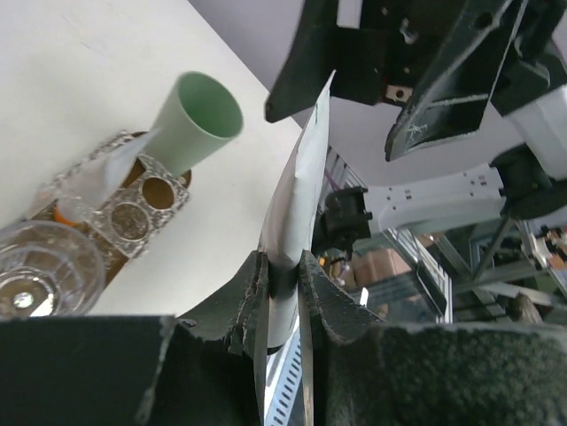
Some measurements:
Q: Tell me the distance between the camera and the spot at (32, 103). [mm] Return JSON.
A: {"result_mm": 404}
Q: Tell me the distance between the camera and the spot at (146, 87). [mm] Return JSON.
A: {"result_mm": 530}
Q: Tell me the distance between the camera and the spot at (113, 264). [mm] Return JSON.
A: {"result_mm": 325}
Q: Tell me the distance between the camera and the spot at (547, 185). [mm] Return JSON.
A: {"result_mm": 449}
